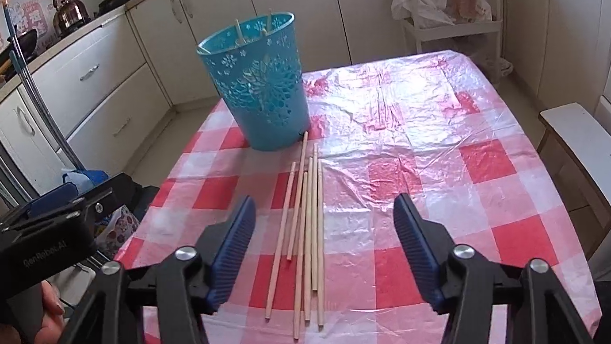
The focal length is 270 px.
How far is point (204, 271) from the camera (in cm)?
7.0
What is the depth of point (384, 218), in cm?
24.6
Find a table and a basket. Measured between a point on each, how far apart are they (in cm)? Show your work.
Table: at (456, 155), depth ≈ 28.3 cm
Basket: at (259, 88), depth ≈ 30.3 cm
Offset in the image plane ≈ 23.6 cm
Depth offset = 30.3 - 28.3 = 2.0 cm
Total distance = sqrt(offset in the image plane^2 + depth offset^2) = sqrt(23.6^2 + 2.0^2) = 23.7 cm
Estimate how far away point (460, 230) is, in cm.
21.1
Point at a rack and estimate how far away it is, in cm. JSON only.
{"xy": [452, 31], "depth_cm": 81.2}
